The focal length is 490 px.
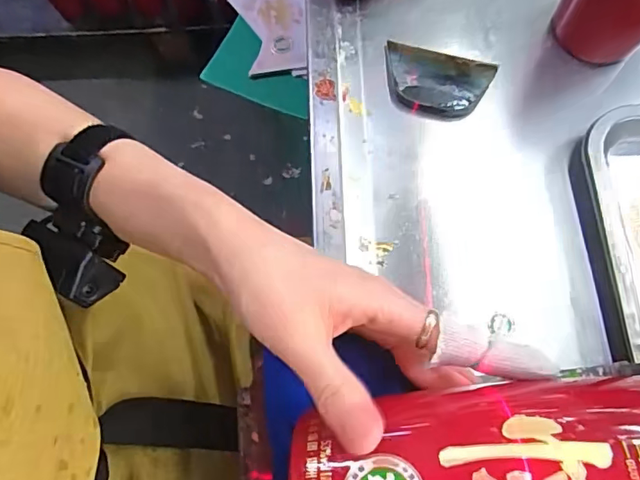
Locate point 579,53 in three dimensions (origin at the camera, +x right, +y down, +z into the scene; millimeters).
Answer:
(220, -158, 413)

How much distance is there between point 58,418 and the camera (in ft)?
0.629

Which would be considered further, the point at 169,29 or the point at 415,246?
the point at 169,29

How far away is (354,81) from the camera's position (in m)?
0.394

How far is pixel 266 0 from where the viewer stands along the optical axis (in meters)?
0.745

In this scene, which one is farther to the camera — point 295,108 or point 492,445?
point 295,108

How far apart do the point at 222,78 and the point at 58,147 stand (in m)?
0.462

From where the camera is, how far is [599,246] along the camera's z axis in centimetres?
34.5

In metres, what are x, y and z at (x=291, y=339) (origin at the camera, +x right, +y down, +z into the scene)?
(-0.013, 0.045, 0.221)

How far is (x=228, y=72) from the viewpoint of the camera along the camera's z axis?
71.2 cm

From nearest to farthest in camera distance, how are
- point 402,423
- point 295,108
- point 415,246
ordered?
point 402,423 < point 415,246 < point 295,108

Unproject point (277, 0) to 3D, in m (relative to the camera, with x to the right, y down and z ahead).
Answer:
(-0.063, -0.360, 0.733)

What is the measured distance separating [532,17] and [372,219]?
0.247 m

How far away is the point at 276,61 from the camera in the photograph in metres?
0.709

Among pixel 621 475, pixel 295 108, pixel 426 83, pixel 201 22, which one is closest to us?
pixel 621 475

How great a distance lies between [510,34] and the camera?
16.64 inches

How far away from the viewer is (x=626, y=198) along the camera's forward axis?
0.357 metres

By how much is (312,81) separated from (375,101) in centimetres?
5.4

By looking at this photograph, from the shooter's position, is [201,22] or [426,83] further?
[201,22]

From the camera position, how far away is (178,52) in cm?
115.5

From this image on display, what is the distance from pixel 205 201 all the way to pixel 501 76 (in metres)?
0.279

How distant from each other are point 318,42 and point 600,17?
22.1cm

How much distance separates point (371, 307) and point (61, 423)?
0.140 meters
